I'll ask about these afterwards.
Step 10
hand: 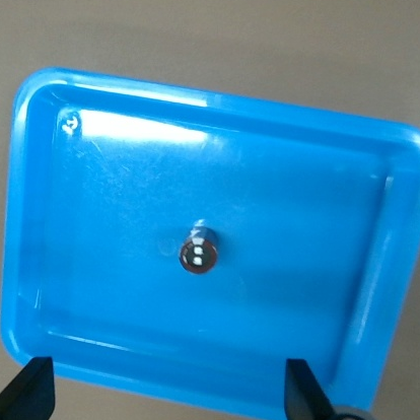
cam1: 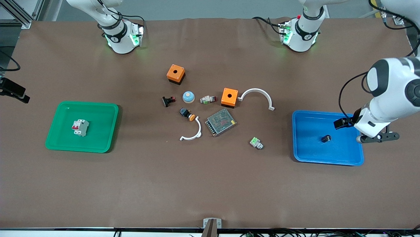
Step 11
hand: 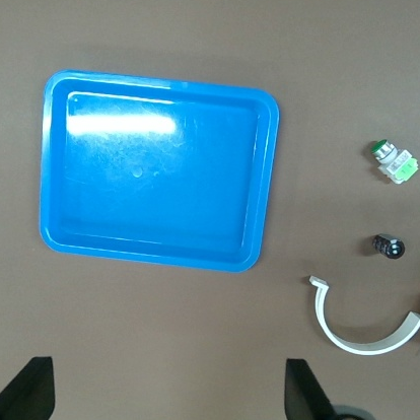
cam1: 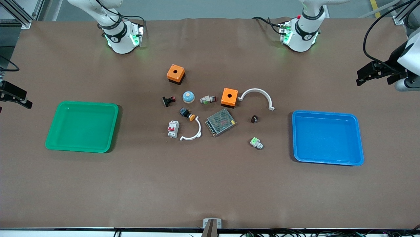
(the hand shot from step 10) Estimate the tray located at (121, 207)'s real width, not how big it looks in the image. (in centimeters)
33.4

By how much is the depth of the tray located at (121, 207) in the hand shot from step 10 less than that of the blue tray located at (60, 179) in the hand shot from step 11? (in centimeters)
25.0

